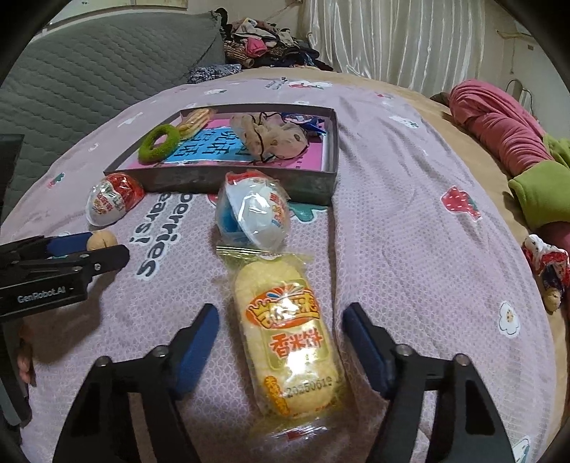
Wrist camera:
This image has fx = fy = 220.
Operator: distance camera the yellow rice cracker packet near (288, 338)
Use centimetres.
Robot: 8.9
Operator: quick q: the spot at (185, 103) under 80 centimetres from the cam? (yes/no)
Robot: yes
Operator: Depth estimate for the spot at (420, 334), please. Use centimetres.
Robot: 11.0
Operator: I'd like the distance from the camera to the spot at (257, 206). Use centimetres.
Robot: 13.0
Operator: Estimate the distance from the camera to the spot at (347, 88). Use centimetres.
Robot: 58.0
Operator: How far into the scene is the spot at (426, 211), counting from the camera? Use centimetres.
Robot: 18.8
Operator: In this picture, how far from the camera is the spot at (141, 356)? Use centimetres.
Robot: 10.1
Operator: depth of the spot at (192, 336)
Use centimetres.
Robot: 8.2
